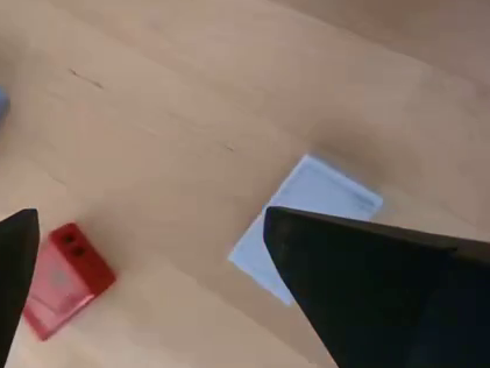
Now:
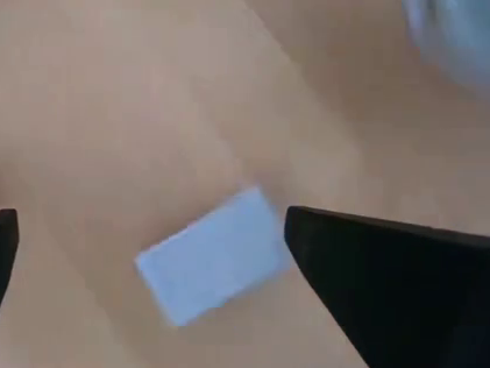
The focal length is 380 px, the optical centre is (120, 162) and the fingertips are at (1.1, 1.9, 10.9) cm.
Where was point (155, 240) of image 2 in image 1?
[242, 233]
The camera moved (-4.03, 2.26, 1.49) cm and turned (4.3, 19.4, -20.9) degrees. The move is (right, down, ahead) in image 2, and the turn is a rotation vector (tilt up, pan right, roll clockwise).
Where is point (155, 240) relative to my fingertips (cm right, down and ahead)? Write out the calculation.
Match in image 1: (242, 233)
Lens distortion: small
Corrected for the turn = (242, 233) rotated by (-4.3, -19.4, 20.9) degrees = (76, 275)
Disparity in x = 76 - 155 = -79 px
Pixels from centre = 76 - 120 = -44 px
Depth = (focal length * move right - pixels from centre * move ahead) / disparity = (380 * (-4.03) - (-44) * 1.49) / (-79) = (-1531.4 - (-65.56)) / (-79) = -1465.84 / (-79) = 18.6 cm
Right of the camera = (x - centre x) * depth / focal length = (155 - 120) * 18.6 / 380 = 1.7 cm
Down from the camera = (y - centre y) * depth / focal length = (240 - 162) * 18.6 / 380 = 3.8 cm
From the fingertips = (right, down, depth) - fingertips = (1.7, 3.8, 18.6) - (1.1, 1.9, 10.9) = (0.6, 1.9, 7.7) cm
Would the fingertips close on that exact spot? no
